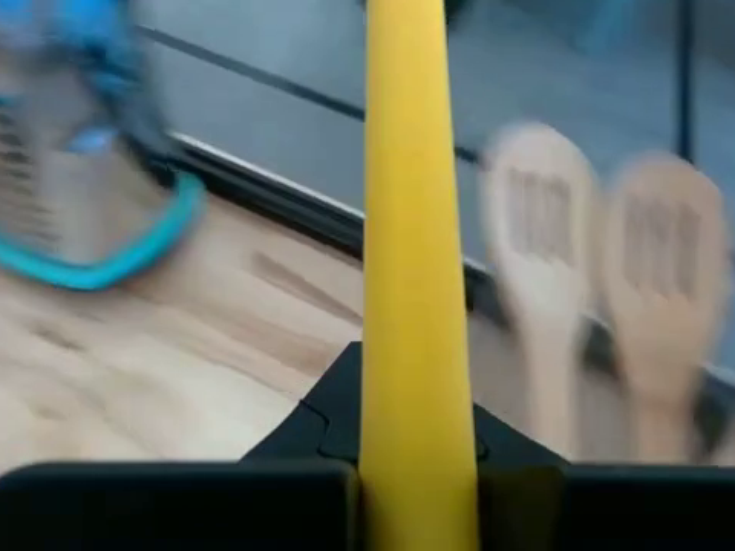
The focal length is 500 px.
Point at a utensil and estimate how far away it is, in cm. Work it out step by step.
Pixel: (668, 260)
Edges: (608, 307), (723, 307)
Span in pixels = 723 - 608 = 115 px
Real span ~ 5.3 cm
Distance = focal length * real span / span in pixels = 500 * 5.3 / 115 = 23.0 cm
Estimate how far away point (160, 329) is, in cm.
29.4
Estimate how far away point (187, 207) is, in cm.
32.5
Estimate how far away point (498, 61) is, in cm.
234.4
